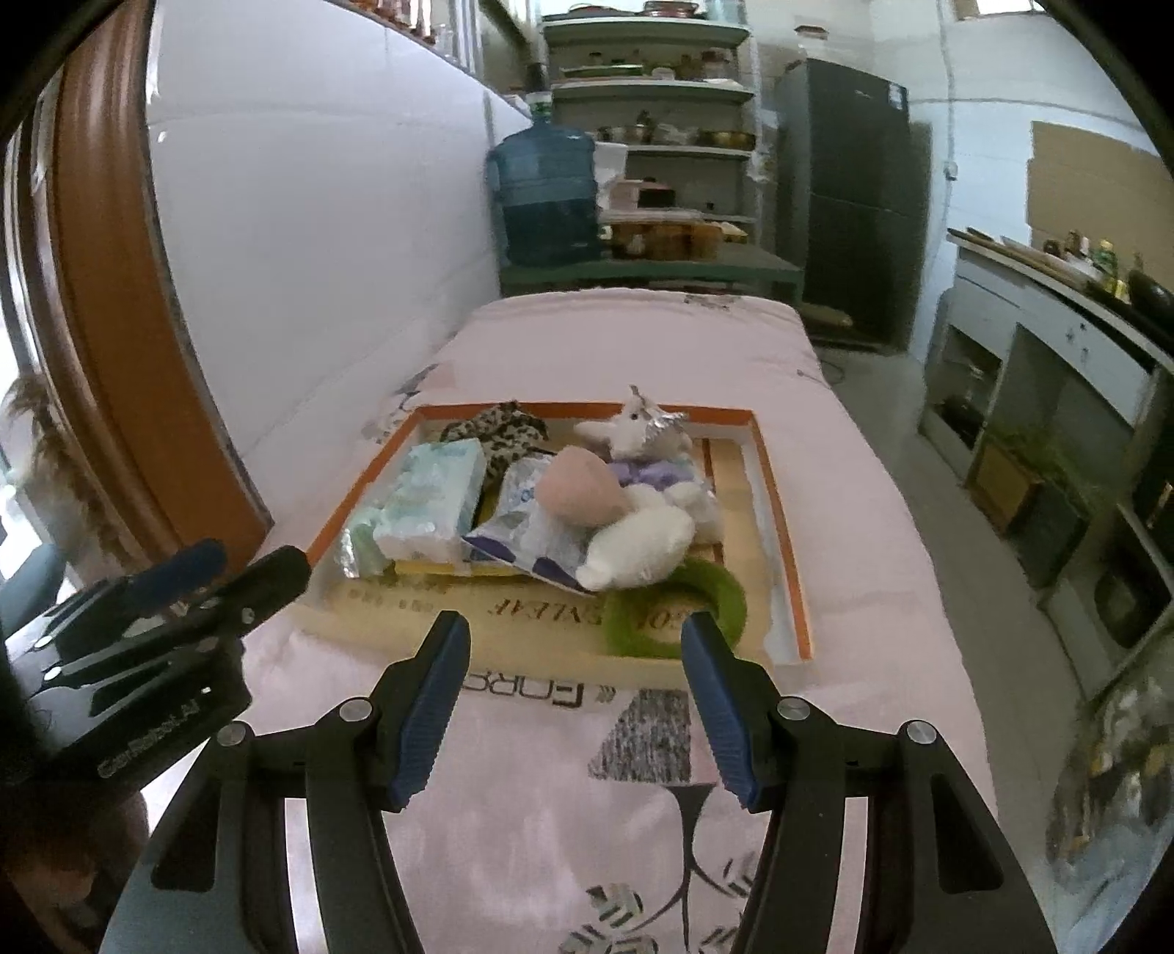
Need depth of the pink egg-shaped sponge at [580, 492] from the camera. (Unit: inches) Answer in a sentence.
The distance from the camera to the pink egg-shaped sponge at [580, 492] is 9.0 inches.

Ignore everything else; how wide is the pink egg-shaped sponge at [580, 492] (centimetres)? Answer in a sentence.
The real-world width of the pink egg-shaped sponge at [580, 492] is close to 4.8 centimetres.

